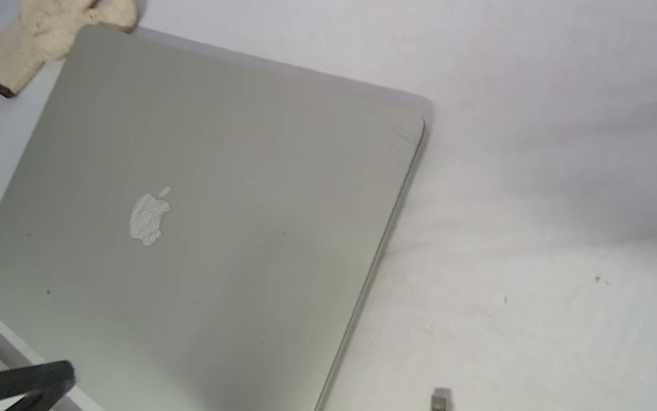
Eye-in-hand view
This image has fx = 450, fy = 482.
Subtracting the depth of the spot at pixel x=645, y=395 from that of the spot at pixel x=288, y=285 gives 7.4cm.
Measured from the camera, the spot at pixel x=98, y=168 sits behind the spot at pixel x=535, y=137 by 11.7cm.
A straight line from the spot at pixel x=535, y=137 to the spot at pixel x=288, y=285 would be 14.6cm long.
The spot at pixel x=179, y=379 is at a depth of 25.9cm.
